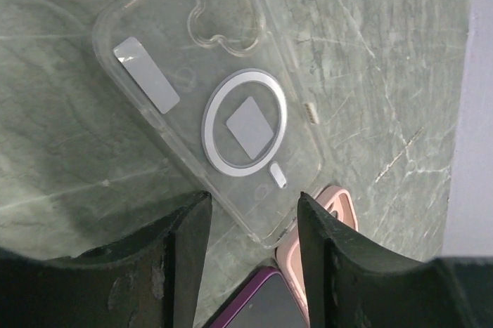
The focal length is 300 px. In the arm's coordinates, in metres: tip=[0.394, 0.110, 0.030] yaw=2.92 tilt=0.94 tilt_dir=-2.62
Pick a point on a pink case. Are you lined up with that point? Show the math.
Pink case: at (333, 198)
Going straight down, the gripper lands at: (229, 186)
Gap right in the picture ≈ 0.087 m
Gap up in the picture ≈ -0.031 m
Picture right, in the arm's axes = (cos(yaw), sin(yaw)) = (cos(2.92), sin(2.92)) = (-0.976, 0.220)
Picture up, in the arm's axes = (-sin(yaw), cos(yaw)) = (-0.220, -0.976)
Move = gap right × picture right + gap up × picture up = 0.087 × (-0.976, 0.220) + (-0.031) × (-0.220, -0.976) = (-0.078, 0.049) m
Goal = tip + move = (0.394, 0.110) + (-0.078, 0.049) = (0.316, 0.159) m
Length of the move = √((-0.078)² + 0.049²) = 0.092 m
Lined up (within 0.02 m)? 0.092 ≥ 0.02, so no
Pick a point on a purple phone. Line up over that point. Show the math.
Purple phone: at (263, 307)
Going straight down, the gripper lands at: (229, 186)
Gap right in the picture ≈ 0.019 m
Gap up in the picture ≈ -0.088 m
Picture right, in the arm's axes = (cos(yaw), sin(yaw)) = (cos(2.92), sin(2.92)) = (-0.976, 0.220)
Picture up, in the arm's axes = (-sin(yaw), cos(yaw)) = (-0.220, -0.976)
Move = gap right × picture right + gap up × picture up = 0.019 × (-0.976, 0.220) + (-0.088) × (-0.220, -0.976) = (0.001, 0.090) m
Goal = tip + move = (0.394, 0.110) + (0.001, 0.090) = (0.395, 0.200) m
Length of the move = √(0.001² + 0.090²) = 0.090 m
Lined up to begin with (within 0.02 m)? 0.090 ≥ 0.02, so no
